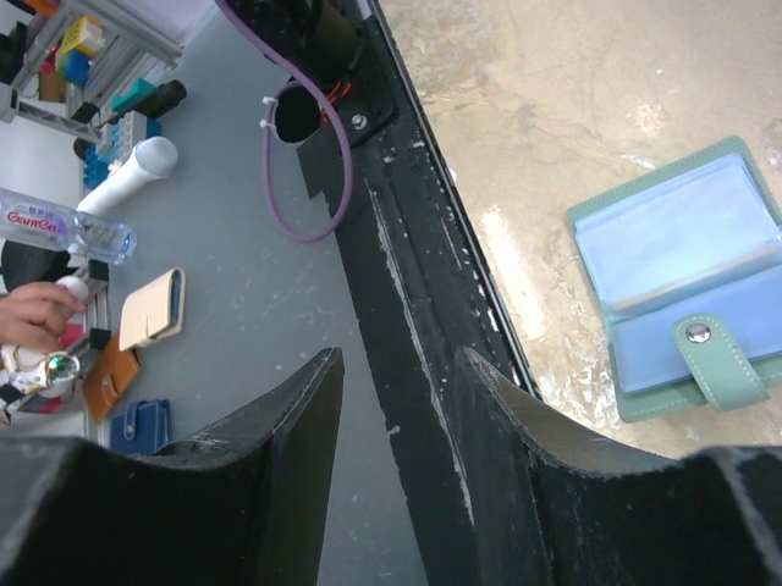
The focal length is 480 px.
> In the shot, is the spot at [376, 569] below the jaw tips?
Yes.
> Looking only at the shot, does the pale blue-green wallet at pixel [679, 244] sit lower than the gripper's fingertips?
No.
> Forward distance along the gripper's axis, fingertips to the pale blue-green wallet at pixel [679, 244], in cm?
Estimated 11.5 cm.
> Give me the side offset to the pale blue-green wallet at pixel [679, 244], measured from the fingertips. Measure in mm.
I'd say 159 mm to the right.
